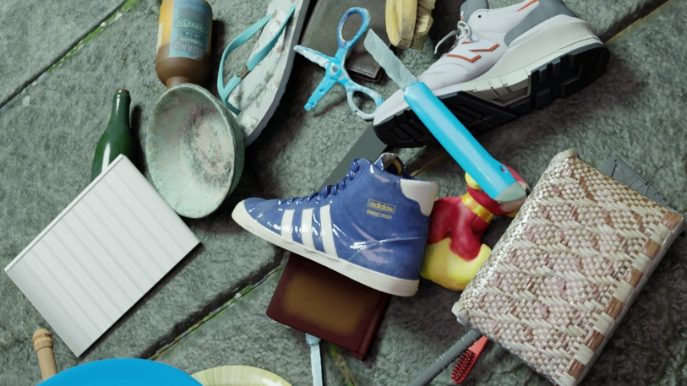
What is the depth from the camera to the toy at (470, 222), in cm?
75.7
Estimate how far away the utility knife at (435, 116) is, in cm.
73.2
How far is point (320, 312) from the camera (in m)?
0.792
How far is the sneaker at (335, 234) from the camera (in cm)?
78.1
